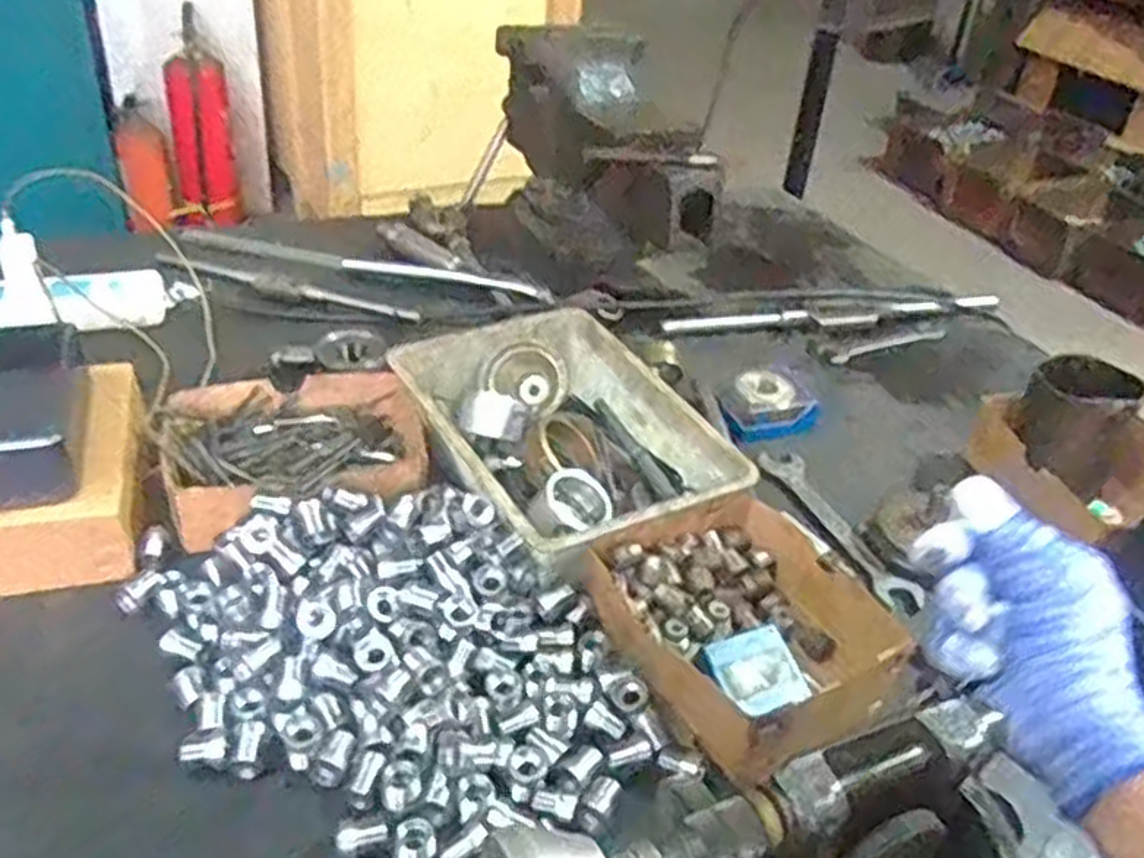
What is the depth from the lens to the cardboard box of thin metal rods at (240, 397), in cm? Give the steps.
Edge pixels: (161, 477), (419, 404)
True size parallel to the image plane ≈ 18.9 cm
Size in the image = √((419 - 161)² + (477 - 404)²) = 268 px
Focal length ≈ 980 px
Depth = focal length · true size / size in the image = 980 · 18.9 / 268 = 69.1 cm
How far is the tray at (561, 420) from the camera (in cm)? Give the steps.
Edge pixels: (388, 354), (758, 476)
True size parallel to the image plane ≈ 28.3 cm
Size in the image = √((758 - 388)² + (476 - 354)²) = 390 px
Depth = focal length · true size / size in the image = 980 · 28.3 / 390 = 71.1 cm
